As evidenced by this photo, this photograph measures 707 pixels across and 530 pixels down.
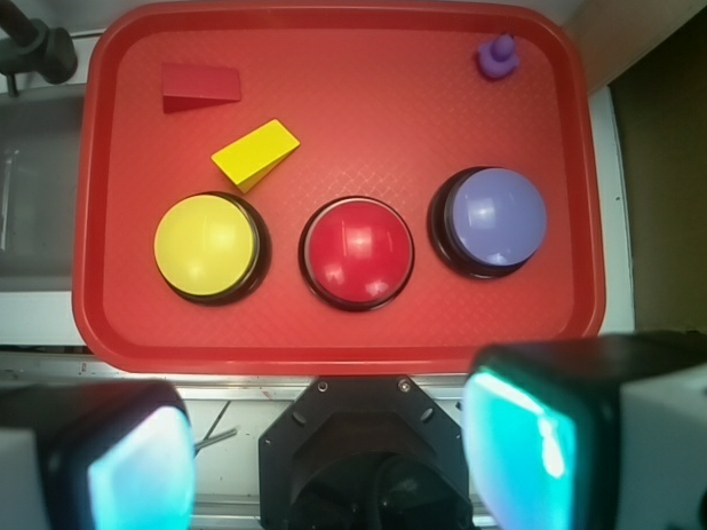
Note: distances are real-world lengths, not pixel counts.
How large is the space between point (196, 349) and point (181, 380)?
1.03 inches

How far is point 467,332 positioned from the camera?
11.81 inches

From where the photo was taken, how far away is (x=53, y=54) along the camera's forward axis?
0.895 feet

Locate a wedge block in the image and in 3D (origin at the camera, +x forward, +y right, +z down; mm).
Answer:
(199,86), at (293, -123, -144)

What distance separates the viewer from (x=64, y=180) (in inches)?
11.53

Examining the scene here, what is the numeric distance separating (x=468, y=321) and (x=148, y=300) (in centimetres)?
25.1

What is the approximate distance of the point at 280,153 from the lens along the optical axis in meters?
0.285

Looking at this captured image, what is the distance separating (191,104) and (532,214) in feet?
0.917

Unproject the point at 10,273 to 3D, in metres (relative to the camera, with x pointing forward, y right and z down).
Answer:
(0.284, -0.288, 0.006)

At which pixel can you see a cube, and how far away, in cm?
(256,152), 28.1 cm

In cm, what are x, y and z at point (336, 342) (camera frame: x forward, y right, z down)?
(28.9, -1.3, 6.0)

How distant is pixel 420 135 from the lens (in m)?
0.311

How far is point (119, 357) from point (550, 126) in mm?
392

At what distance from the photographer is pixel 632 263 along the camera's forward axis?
33.2 cm

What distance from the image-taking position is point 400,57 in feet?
1.038

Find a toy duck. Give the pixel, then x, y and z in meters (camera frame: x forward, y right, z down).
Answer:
[498,58], at (0.306, 0.119, -0.168)

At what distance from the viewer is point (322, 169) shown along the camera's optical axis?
301 millimetres
